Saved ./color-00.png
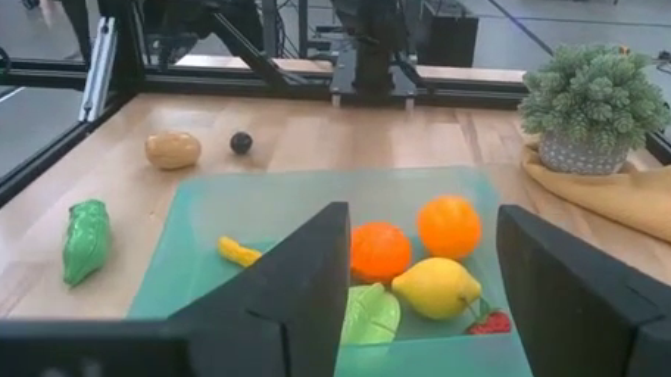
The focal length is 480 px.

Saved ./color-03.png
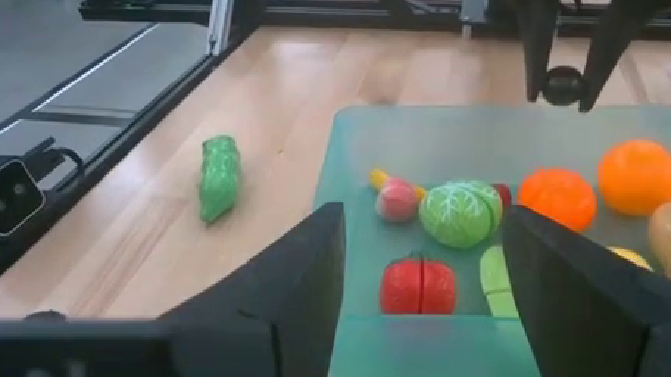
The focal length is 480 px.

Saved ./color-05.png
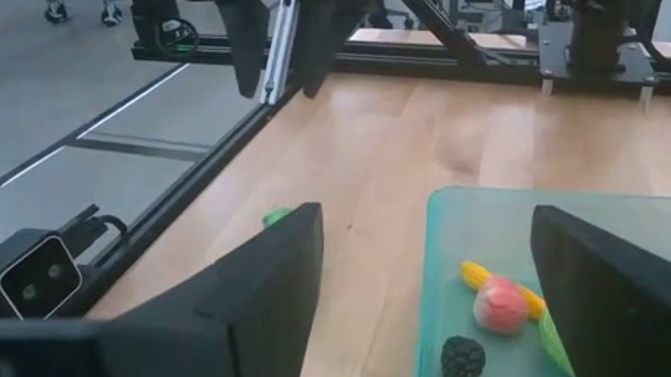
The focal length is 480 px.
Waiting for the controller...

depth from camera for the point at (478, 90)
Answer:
Roughly 549 millimeters from the viewpoint.
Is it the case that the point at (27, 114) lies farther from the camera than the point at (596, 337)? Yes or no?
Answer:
Yes.
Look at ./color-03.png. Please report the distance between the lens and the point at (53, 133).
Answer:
Roughly 2165 millimeters.
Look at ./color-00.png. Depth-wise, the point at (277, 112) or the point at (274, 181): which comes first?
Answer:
the point at (274, 181)
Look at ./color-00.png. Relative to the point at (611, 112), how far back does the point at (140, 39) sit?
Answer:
The gap is 268 millimeters.
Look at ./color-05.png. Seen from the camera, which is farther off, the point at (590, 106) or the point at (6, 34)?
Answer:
I think the point at (6, 34).
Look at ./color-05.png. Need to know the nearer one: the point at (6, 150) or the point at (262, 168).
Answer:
The point at (262, 168) is closer.
